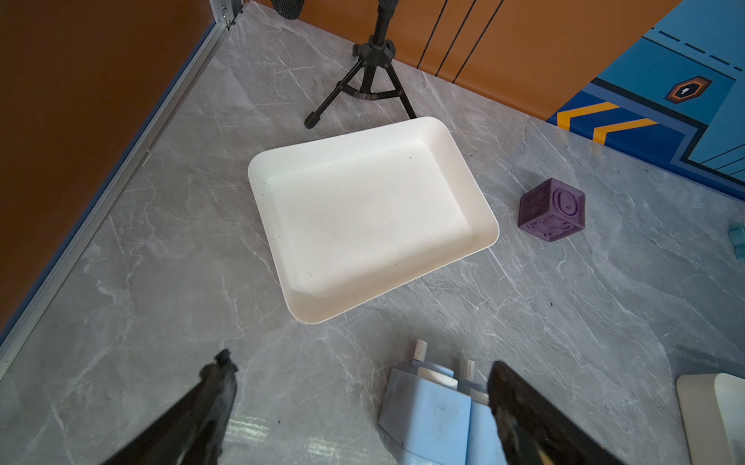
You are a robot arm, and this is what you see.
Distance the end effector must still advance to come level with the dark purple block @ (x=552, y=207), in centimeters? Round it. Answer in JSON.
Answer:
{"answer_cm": 26}
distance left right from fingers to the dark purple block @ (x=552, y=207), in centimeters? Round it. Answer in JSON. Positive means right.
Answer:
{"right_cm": 25}
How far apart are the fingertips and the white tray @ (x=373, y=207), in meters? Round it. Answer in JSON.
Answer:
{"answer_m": 0.26}
